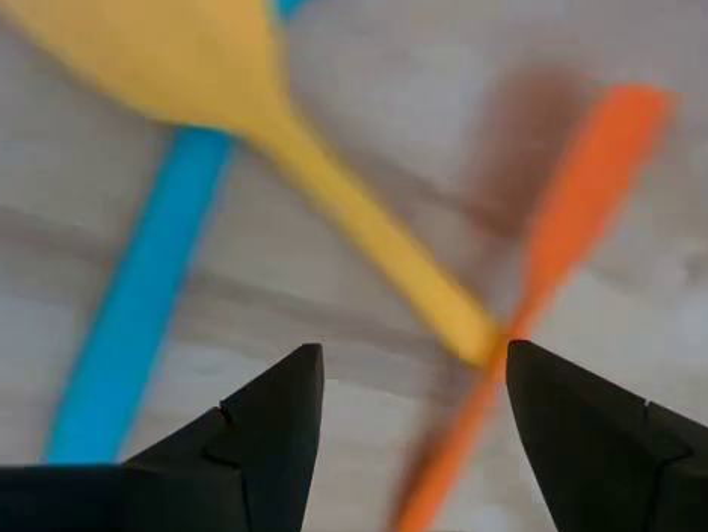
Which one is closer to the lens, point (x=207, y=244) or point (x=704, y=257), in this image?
Point (x=207, y=244), by the look of it.

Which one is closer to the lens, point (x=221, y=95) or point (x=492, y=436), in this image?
Point (x=221, y=95), by the look of it.

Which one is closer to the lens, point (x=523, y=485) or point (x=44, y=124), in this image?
Point (x=44, y=124), by the look of it.

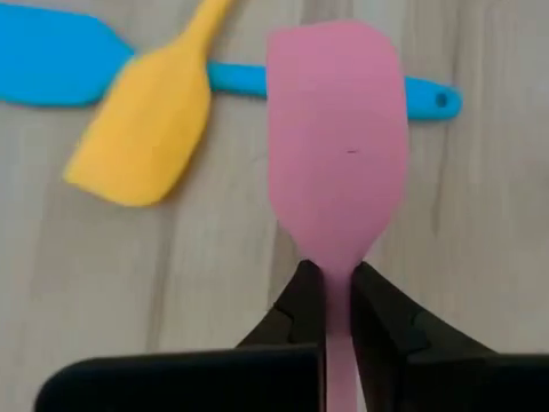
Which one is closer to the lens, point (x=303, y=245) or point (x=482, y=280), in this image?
Point (x=303, y=245), by the look of it.

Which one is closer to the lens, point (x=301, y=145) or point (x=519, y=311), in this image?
Point (x=301, y=145), by the look of it.

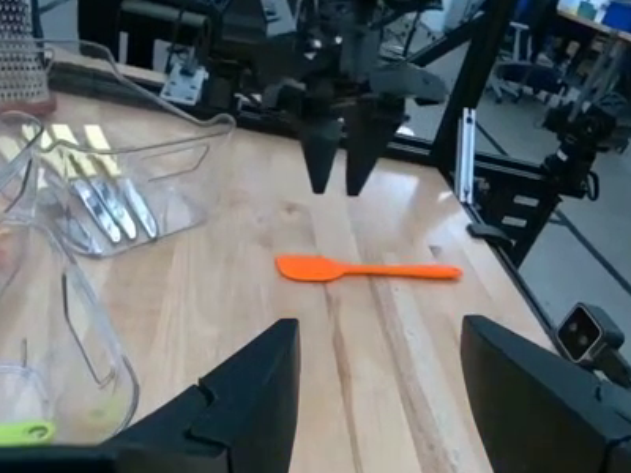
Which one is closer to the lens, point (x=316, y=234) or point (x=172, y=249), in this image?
Point (x=172, y=249), by the look of it.

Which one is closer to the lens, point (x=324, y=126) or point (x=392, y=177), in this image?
Point (x=324, y=126), by the look of it.

